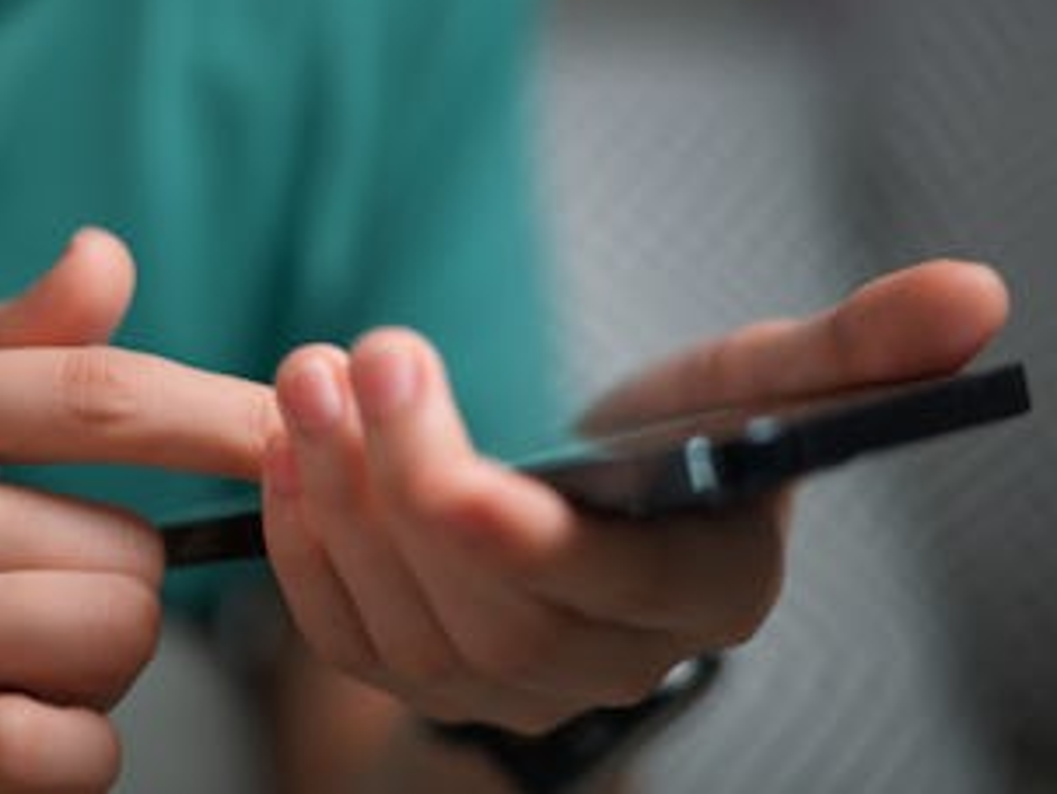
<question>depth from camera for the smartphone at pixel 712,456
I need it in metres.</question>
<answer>about 0.474 metres</answer>
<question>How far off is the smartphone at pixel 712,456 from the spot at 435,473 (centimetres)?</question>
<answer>about 4.8 centimetres</answer>
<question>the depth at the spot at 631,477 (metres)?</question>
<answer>about 0.484 metres</answer>
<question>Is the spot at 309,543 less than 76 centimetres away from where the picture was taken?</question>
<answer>yes</answer>
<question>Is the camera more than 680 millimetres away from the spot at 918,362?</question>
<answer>no</answer>
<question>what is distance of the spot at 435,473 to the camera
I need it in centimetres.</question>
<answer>about 48.7 centimetres</answer>
